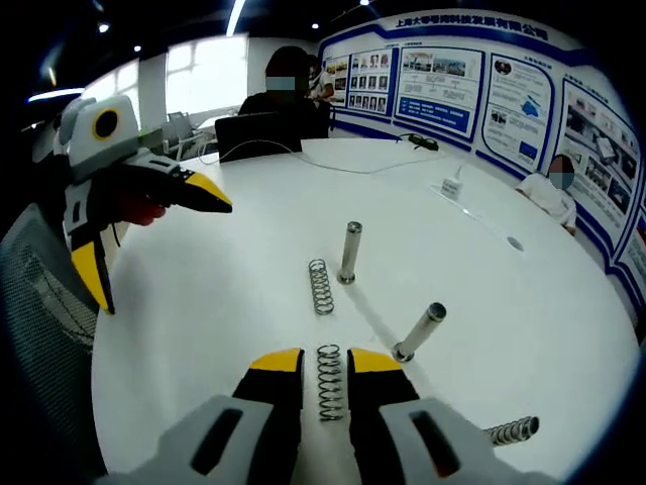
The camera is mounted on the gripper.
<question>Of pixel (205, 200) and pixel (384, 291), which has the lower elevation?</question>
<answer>pixel (384, 291)</answer>
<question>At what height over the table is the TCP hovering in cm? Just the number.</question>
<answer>1.7</answer>
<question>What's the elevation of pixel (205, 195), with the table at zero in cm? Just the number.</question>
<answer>7.9</answer>
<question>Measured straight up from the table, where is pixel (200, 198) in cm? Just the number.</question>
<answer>7.7</answer>
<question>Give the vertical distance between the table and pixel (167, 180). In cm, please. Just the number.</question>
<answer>9.5</answer>
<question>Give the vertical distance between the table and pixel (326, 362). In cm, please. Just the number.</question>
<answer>0.0</answer>
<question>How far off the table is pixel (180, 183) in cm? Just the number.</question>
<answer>9.2</answer>
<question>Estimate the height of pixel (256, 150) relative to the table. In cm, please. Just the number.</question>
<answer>1.6</answer>
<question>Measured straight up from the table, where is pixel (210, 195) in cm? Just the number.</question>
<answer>7.9</answer>
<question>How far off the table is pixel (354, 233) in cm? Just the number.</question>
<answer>5.4</answer>
